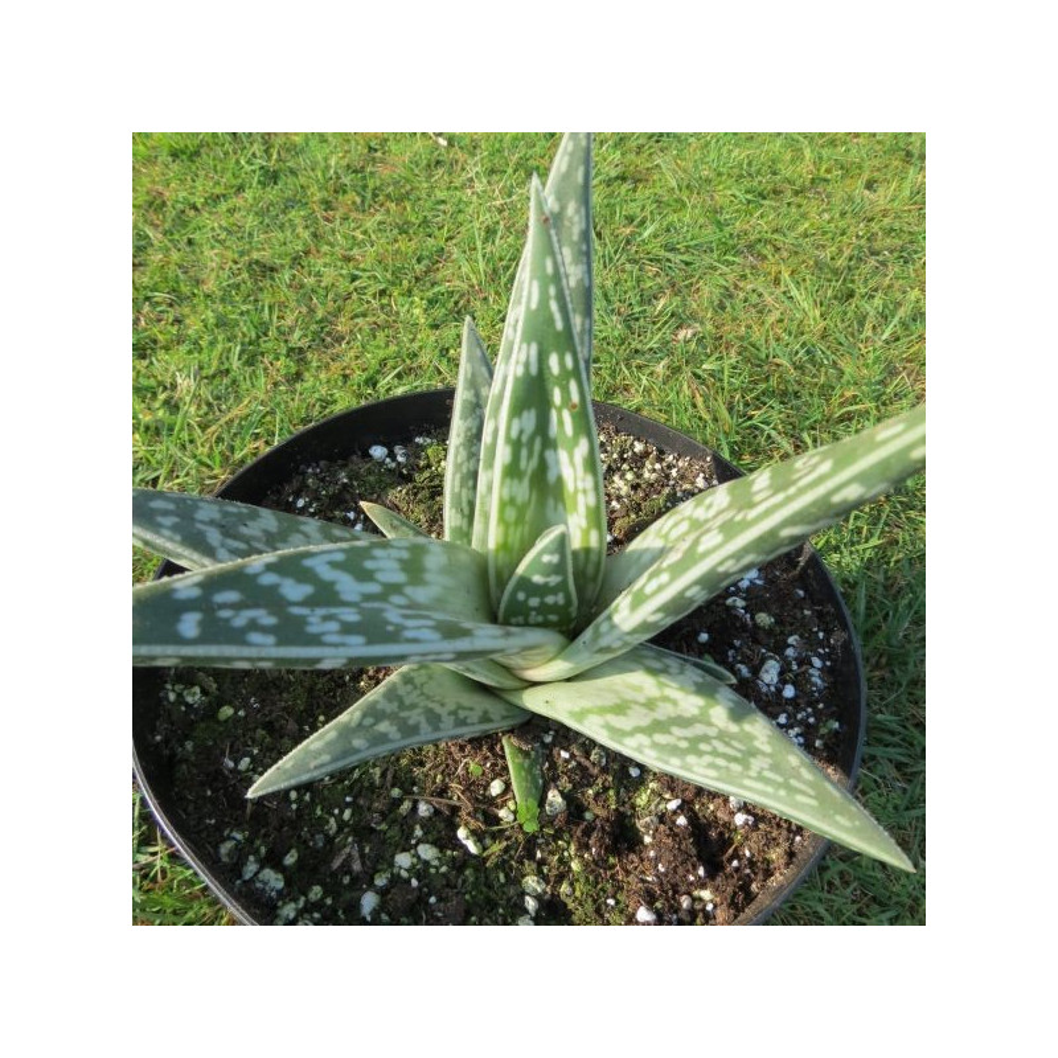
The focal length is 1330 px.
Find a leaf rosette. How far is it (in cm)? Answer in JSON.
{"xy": [520, 568], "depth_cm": 37.8}
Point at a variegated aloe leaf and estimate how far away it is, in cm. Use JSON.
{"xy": [545, 431], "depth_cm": 38.2}
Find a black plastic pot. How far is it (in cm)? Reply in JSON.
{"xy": [397, 431], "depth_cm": 53.8}
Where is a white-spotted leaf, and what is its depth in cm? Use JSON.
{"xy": [331, 611], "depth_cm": 33.4}
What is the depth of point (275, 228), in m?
0.680
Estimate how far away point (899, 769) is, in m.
0.543
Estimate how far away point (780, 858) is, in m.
0.441
